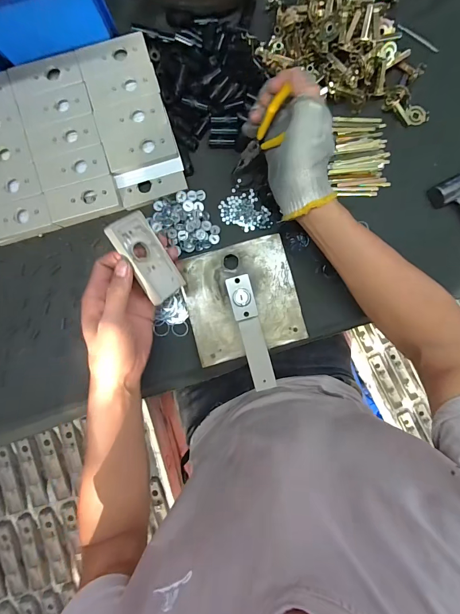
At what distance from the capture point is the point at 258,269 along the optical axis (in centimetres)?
43.6

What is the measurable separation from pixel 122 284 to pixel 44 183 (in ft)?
0.751

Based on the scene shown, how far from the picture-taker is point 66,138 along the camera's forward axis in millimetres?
438

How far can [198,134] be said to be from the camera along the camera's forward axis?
449 mm

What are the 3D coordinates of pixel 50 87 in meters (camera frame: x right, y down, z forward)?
(-0.241, -0.295, 0.437)

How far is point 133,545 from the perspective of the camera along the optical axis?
40.3 centimetres

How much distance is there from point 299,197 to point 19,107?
1.311ft

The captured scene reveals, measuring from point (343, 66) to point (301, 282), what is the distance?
0.945 ft

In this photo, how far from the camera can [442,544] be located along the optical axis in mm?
214

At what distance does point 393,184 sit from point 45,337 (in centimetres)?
54.0

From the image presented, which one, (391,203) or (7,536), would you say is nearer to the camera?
(391,203)

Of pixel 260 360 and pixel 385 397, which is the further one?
pixel 385 397

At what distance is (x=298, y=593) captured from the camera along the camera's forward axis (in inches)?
8.38

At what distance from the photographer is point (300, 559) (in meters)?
0.237

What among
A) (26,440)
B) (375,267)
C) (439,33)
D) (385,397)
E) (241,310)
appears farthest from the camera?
(385,397)

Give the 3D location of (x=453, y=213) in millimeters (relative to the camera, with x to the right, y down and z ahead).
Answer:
(312, -130, 437)

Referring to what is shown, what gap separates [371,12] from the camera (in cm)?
39.5

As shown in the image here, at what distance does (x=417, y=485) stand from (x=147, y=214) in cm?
43.4

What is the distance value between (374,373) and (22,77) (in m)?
0.926

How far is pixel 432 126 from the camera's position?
0.443 m

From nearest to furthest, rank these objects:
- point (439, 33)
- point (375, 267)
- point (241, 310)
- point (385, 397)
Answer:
point (375, 267) < point (241, 310) < point (439, 33) < point (385, 397)

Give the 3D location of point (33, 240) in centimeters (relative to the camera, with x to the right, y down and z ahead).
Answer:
(-28.0, -9.5, 47.0)
